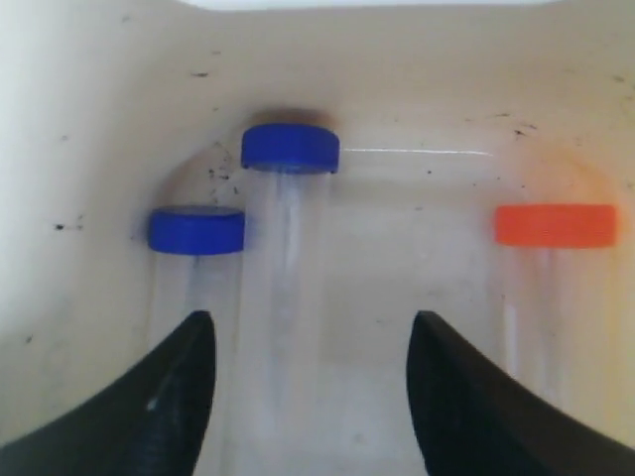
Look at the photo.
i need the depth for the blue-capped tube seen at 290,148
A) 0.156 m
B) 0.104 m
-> A) 0.156 m
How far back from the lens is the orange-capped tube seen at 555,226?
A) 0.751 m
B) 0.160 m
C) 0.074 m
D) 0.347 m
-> B) 0.160 m
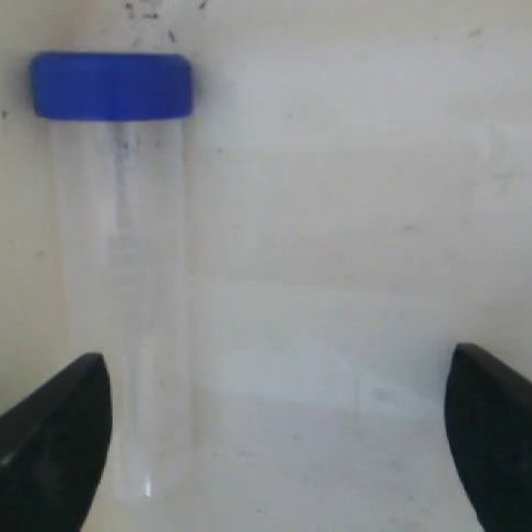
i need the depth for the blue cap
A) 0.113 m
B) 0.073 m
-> A) 0.113 m
